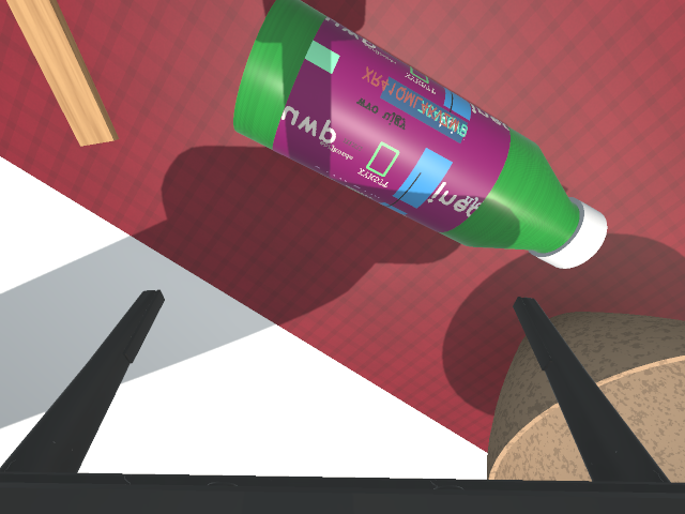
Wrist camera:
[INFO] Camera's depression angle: 61 deg
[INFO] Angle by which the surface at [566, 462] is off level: 58 deg
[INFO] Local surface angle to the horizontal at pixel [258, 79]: 2 deg
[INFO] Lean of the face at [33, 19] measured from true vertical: 90 deg
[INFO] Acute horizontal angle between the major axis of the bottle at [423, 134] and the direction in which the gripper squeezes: 26 deg
